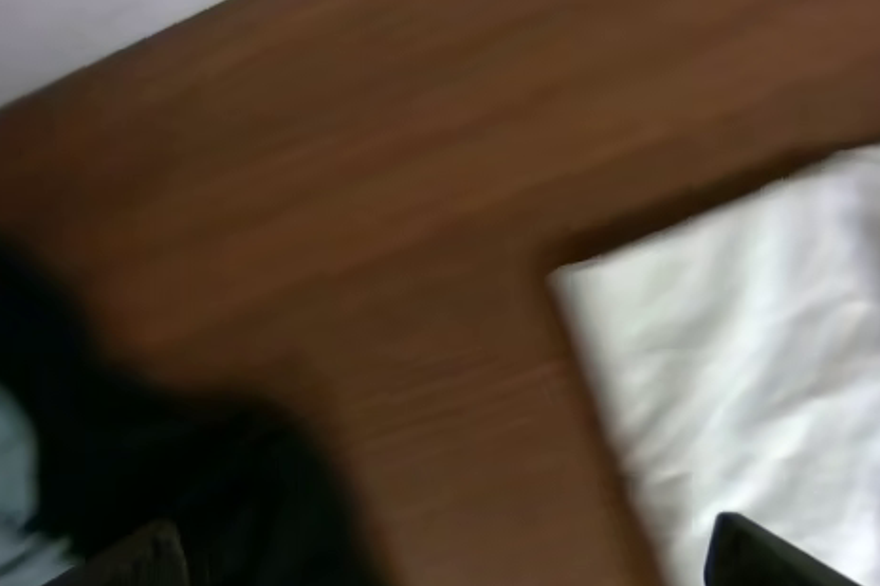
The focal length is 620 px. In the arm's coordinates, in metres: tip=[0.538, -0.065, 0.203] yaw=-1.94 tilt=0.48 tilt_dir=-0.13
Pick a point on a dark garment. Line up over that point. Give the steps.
Dark garment: pixel (152, 456)
Going straight down, the gripper lands at: (501, 405)
Gap right in the picture ≈ -0.173 m
Gap up in the picture ≈ -0.028 m
Picture right, in the arm's axes = (cos(yaw), sin(yaw)) = (cos(-1.94), sin(-1.94)) = (-0.361, -0.933)
Picture up, in the arm's axes = (-sin(yaw), cos(yaw)) = (0.933, -0.361)
Move = gap right * picture right + gap up * picture up = -0.173 * (-0.361, -0.933) + (-0.028) * (0.933, -0.361) = (0.036, 0.172) m
New position = tip + move = (0.538, -0.065) + (0.036, 0.172) = (0.574, 0.107) m
Length of the move = sqrt(0.036^2 + 0.172^2) = 0.176 m
Lined up before the move (within 0.02 m)? 0.176 >= 0.02, so no
